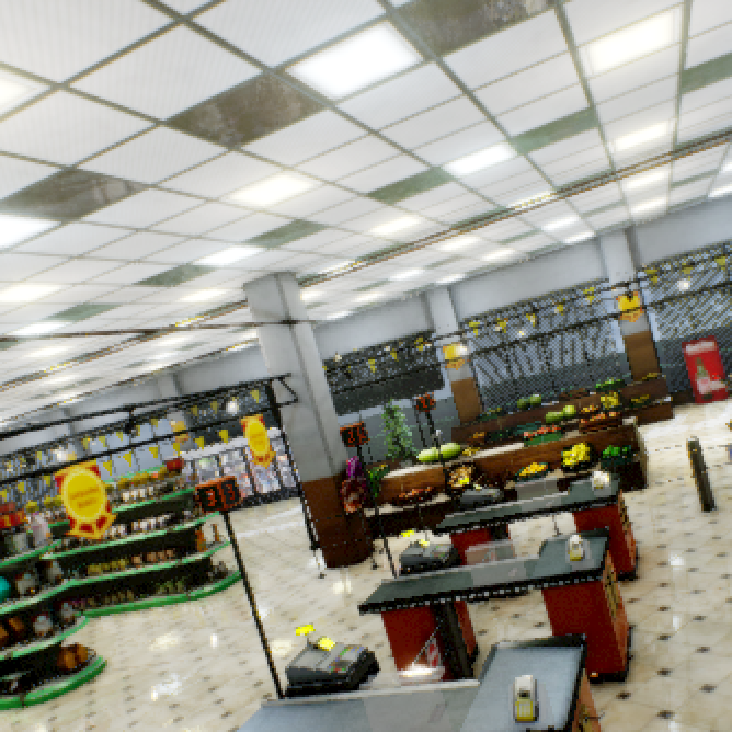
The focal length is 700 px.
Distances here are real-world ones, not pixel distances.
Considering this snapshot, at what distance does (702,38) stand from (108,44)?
16.4 feet

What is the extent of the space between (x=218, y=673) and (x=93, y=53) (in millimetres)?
6879

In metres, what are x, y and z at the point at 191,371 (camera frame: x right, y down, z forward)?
(-5.87, 0.34, 24.64)

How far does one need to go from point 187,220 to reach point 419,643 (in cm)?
482

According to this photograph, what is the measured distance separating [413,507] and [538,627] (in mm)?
5836

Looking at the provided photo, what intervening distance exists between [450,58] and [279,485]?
60.4 ft

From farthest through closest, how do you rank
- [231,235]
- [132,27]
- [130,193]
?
[231,235] > [130,193] > [132,27]

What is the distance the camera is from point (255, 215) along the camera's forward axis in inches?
318

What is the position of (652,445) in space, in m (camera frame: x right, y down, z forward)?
(6.07, 1.74, 14.28)

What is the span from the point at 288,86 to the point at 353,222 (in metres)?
4.59

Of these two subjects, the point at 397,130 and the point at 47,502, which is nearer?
the point at 397,130

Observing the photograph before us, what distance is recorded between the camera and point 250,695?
7351mm

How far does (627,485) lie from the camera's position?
36.5ft

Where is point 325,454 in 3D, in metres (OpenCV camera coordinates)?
(-0.63, 1.53, 11.61)

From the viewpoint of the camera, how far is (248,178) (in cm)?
678

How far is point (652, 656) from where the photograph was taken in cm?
561

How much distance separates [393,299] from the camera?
2057 cm

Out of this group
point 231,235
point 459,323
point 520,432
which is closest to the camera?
point 231,235

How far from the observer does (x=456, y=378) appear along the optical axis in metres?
20.7

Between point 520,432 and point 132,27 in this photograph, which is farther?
point 520,432

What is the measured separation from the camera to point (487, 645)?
6.83 metres

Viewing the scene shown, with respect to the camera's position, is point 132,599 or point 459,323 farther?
point 459,323

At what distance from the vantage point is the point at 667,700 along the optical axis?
4.90 metres
